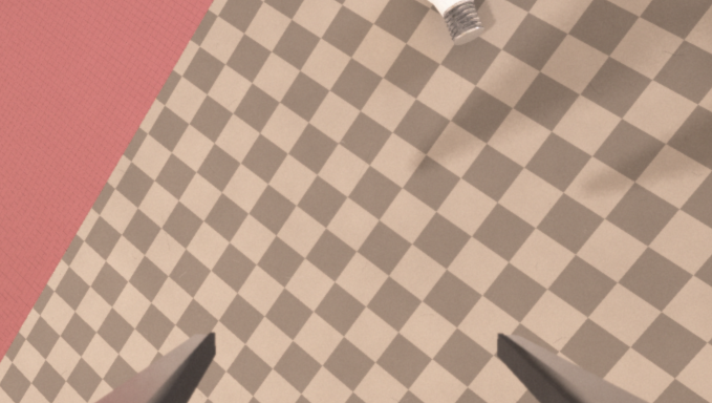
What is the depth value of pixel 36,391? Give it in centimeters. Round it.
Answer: 29 centimeters
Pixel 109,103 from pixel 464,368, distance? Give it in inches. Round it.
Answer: 46 inches
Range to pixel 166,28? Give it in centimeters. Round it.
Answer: 100 centimeters
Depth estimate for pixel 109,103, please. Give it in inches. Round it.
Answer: 41 inches
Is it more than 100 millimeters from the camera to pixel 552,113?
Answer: yep
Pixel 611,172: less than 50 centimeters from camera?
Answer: yep
